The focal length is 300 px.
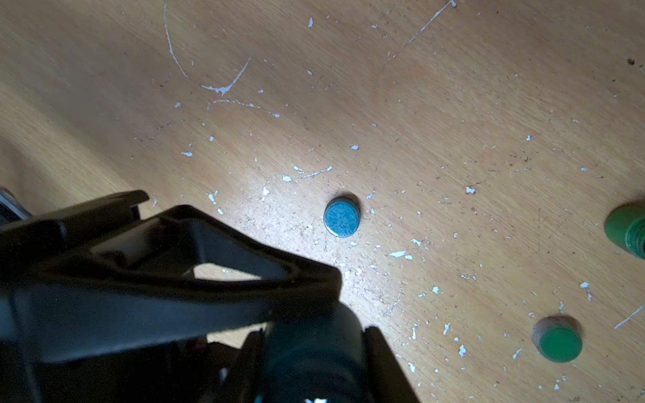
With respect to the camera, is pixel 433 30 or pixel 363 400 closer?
pixel 363 400

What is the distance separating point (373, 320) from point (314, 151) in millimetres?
164

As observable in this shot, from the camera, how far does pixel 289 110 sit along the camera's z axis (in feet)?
0.889

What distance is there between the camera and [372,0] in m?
0.239

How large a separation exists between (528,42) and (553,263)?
0.557 ft

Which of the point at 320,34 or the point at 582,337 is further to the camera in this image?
the point at 582,337

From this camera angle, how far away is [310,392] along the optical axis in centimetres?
7.1

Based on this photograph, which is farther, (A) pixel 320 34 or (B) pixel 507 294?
(B) pixel 507 294

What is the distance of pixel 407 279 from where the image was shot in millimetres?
296

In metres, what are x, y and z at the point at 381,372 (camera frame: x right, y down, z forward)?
(0.014, 0.039, 0.080)

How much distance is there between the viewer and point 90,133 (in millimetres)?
306

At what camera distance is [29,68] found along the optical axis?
29.8cm

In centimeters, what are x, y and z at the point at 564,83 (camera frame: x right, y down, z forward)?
(18.3, -8.5, 23.7)

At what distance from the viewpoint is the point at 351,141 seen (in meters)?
0.270

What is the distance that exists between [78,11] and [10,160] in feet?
0.619

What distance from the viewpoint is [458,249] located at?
282 millimetres

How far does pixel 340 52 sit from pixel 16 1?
345 millimetres

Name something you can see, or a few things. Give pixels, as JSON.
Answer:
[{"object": "jar", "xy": [311, 350]}]
